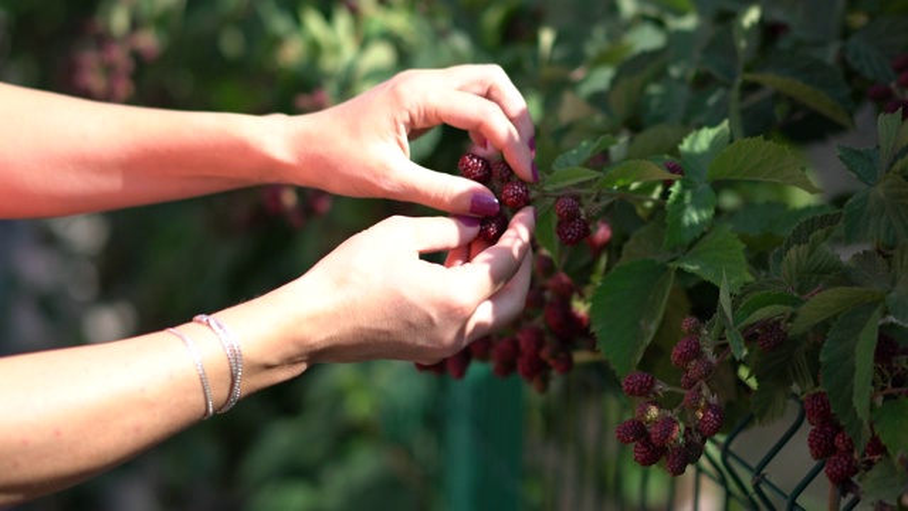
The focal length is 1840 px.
### How wide does the hand have to open to take the berry cluster at pixel column 677, row 420? (in cm) No need to be exact. Leave out the unit.
6

### The berry cluster at pixel column 677, row 420 — how long is it? (in cm) No need to be exact. Leave out the unit.
9

### dist the green leaf at pixel column 851, row 368 to the berry cluster at pixel column 677, row 420? (in cm) No need to be exact. Leave out the unit.
11

